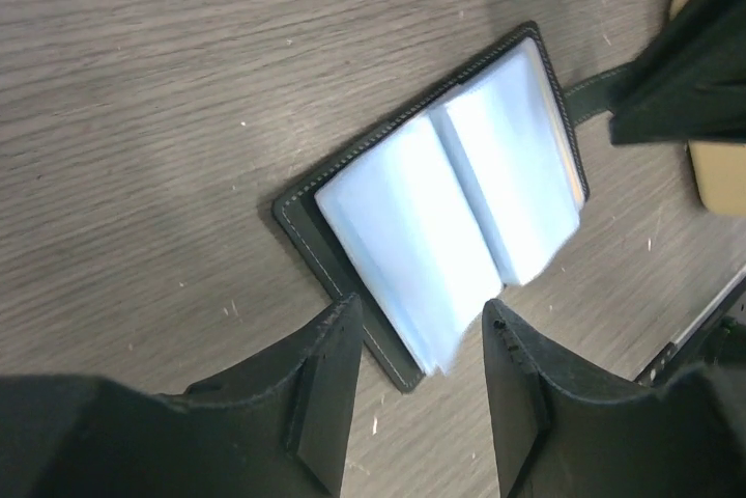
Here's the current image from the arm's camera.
Counting only the direction the gripper points, the card holder at (300, 220) is ahead of the jaw tips by 2.8 cm.
The card holder at (300, 220) lies to the gripper's left.
